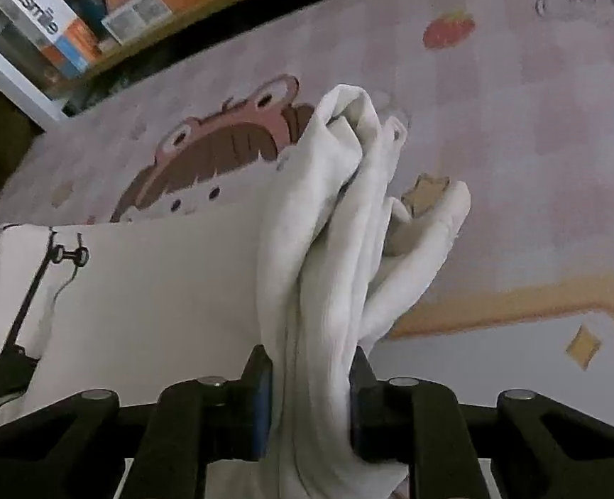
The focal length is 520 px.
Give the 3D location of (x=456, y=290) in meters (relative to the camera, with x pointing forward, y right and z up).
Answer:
(0.217, 0.063, -0.017)

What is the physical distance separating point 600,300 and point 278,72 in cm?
30.3

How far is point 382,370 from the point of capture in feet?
0.704

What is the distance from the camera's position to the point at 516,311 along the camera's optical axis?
19.7 centimetres

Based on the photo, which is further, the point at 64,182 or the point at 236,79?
the point at 64,182

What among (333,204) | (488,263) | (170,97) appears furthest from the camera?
(170,97)

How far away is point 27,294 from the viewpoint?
24.6 centimetres

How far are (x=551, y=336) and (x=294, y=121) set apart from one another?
0.749 ft

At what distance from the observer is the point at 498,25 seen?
11.67 inches

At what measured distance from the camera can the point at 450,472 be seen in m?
0.066

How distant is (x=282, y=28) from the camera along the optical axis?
0.442 meters

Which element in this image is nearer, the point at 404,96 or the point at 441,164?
the point at 441,164

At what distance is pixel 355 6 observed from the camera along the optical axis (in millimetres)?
401

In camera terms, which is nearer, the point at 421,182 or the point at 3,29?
the point at 421,182

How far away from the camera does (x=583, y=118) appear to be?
227 mm

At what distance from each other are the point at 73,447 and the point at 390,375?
160mm

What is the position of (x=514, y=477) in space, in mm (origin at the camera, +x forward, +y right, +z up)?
(74, 33, -36)

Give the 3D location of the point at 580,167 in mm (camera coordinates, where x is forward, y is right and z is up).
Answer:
(215, 123, 36)

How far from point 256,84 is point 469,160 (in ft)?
0.708

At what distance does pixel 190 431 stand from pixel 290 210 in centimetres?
7.1

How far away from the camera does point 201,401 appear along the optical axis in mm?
90

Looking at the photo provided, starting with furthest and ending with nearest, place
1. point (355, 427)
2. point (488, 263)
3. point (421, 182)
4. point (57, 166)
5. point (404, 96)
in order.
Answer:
point (57, 166), point (404, 96), point (421, 182), point (488, 263), point (355, 427)

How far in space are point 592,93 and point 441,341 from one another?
0.484ft
